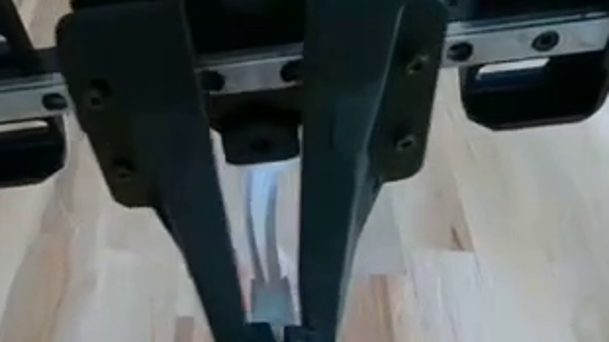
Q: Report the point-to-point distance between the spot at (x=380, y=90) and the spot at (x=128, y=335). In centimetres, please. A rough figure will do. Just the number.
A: 22
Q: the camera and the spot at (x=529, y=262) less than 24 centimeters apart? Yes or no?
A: No
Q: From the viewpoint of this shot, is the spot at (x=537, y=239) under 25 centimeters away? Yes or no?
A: No
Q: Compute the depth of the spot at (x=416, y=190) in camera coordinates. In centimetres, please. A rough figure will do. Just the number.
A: 42
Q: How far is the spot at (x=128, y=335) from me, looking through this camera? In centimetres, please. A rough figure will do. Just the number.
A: 31
